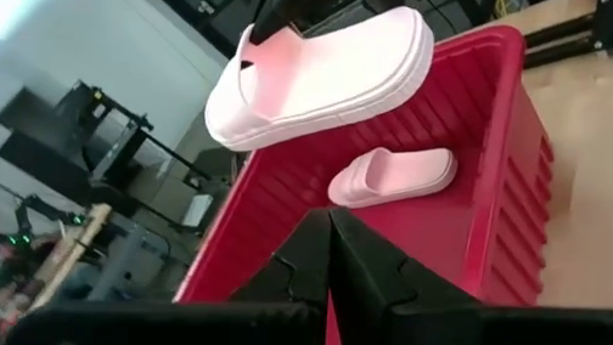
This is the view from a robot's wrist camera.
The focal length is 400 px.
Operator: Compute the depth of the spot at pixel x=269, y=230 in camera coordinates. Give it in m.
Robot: about 0.712 metres
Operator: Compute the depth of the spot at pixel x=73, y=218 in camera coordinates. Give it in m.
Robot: about 3.098 metres
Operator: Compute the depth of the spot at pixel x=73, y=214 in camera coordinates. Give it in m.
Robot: about 3.121 metres
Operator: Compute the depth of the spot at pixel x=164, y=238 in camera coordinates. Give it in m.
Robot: about 3.117 metres
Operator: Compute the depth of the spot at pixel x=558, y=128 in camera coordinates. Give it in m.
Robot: about 0.587 metres
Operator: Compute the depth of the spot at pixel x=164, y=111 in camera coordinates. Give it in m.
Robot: about 4.684 metres
